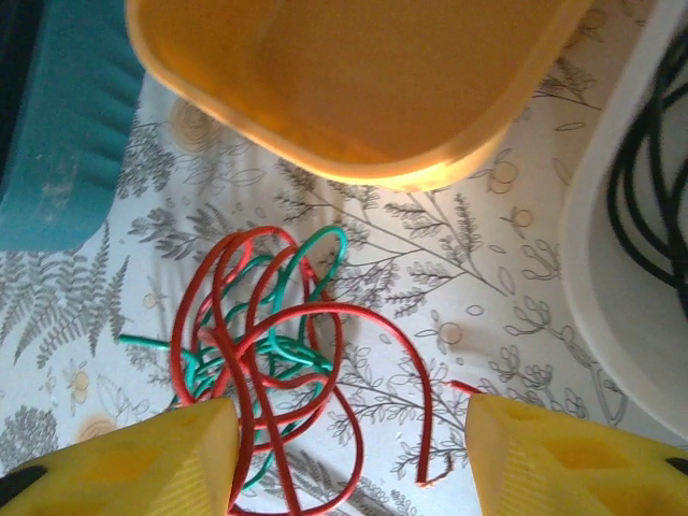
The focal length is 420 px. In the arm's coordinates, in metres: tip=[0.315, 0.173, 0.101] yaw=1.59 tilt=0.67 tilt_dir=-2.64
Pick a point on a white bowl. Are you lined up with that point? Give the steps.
White bowl: at (629, 317)
Going straight down, the gripper lands at: (421, 371)
Gap right in the image: about 0.076 m
Gap up in the image: about 0.021 m
Image right, in the arm's axes = (cos(yaw), sin(yaw)) = (cos(1.59), sin(1.59)) = (-0.019, 1.000)
Image up, in the arm's axes = (-sin(yaw), cos(yaw)) = (-1.000, -0.019)
Move = gap right * image right + gap up * image up = 0.076 * (-0.019, 1.000) + 0.021 * (-1.000, -0.019) = (-0.022, 0.076) m
Goal = tip + move = (0.315, 0.173) + (-0.022, 0.076) = (0.293, 0.249) m
Length of the move = sqrt((-0.022)^2 + 0.076^2) = 0.079 m
Lined up (within 0.02 m)? 0.079 >= 0.02, so no
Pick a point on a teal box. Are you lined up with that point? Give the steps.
Teal box: at (70, 72)
Going straight down, the gripper lands at: (421, 371)
Gap right in the image: about -0.151 m
Gap up in the image: about 0.139 m
Image right, in the arm's axes = (cos(yaw), sin(yaw)) = (cos(1.59), sin(1.59)) = (-0.019, 1.000)
Image up, in the arm's axes = (-sin(yaw), cos(yaw)) = (-1.000, -0.019)
Move = gap right * image right + gap up * image up = -0.151 * (-0.019, 1.000) + 0.139 * (-1.000, -0.019) = (-0.136, -0.154) m
Goal = tip + move = (0.315, 0.173) + (-0.136, -0.154) = (0.179, 0.019) m
Length of the move = sqrt((-0.136)^2 + (-0.154)^2) = 0.205 m
Lined up (within 0.02 m)? 0.205 >= 0.02, so no
